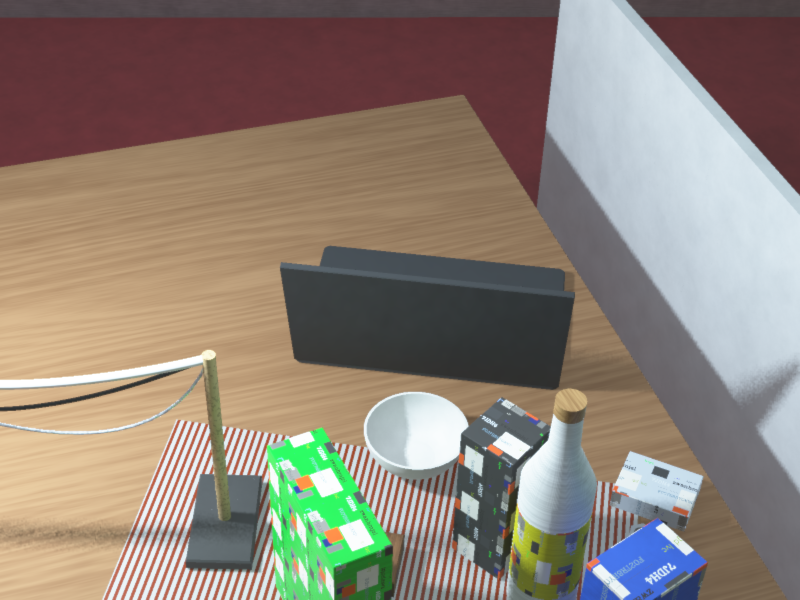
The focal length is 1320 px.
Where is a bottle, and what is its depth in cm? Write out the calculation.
Position in the image: (553, 510)
Edge pixels: (519, 491), (593, 501)
Size in pixels = sqrt((593 - 519)**2 + (501 - 491)**2) = 75 px
Actual size ~ 7.2 cm
Distance = focal length * actual size / size in pixels = 1320 * 7.2 / 75 = 126.7 cm
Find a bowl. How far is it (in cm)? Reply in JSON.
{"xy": [415, 434], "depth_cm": 160.4}
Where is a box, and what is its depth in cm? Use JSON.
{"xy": [323, 526], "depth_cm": 121.5}
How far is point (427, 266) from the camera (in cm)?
183.5
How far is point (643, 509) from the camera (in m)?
1.51
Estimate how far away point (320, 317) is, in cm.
160.3
